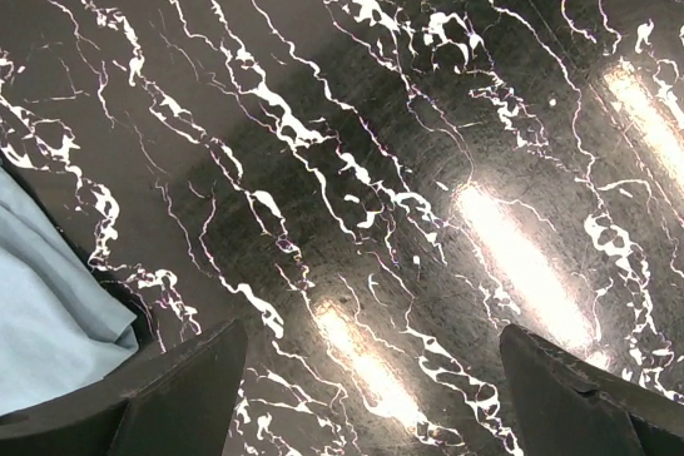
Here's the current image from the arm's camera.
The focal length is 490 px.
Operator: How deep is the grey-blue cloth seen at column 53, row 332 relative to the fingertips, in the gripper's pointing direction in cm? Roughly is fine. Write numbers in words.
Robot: eleven centimetres
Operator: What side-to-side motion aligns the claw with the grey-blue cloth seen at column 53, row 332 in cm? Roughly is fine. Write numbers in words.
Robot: left: twenty-three centimetres
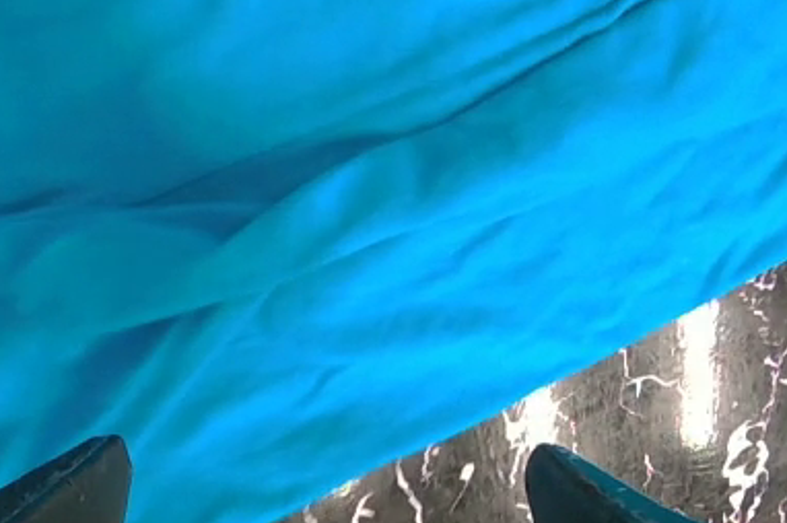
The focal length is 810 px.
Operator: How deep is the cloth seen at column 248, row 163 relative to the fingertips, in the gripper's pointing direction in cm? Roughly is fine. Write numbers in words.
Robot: seven centimetres
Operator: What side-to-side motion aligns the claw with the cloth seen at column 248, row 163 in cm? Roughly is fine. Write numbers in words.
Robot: left: two centimetres
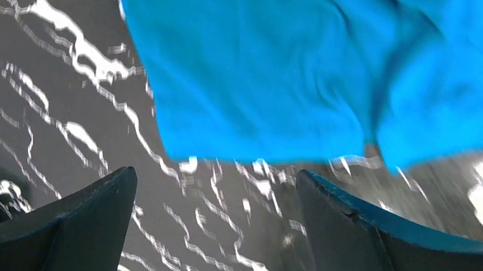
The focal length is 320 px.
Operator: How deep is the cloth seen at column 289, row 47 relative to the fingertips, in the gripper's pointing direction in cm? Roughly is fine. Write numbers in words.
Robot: five centimetres
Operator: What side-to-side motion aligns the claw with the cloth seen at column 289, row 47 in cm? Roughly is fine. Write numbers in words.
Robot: right: four centimetres
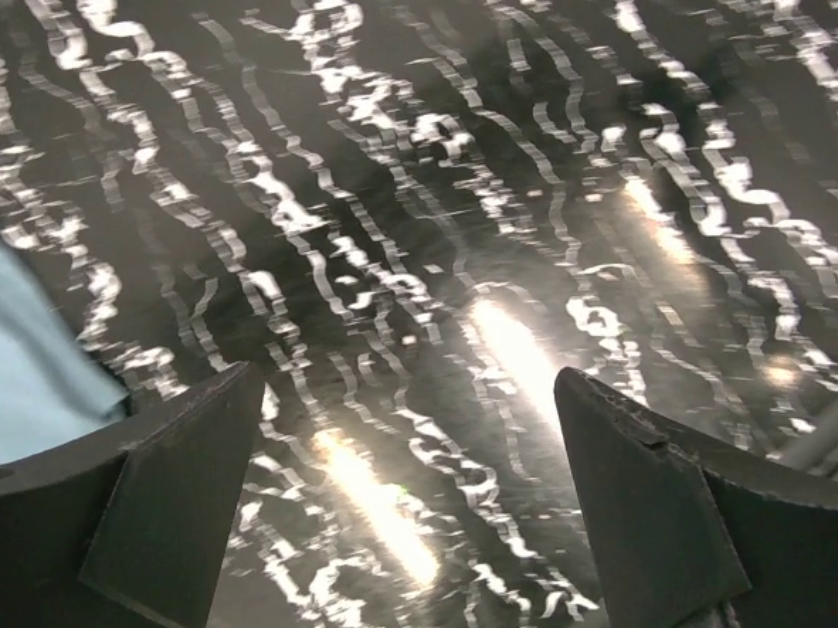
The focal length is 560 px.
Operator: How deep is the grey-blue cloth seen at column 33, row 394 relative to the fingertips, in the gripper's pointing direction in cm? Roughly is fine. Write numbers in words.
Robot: twelve centimetres
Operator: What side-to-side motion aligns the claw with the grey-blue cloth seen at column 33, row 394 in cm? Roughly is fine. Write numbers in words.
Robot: left: twenty-seven centimetres
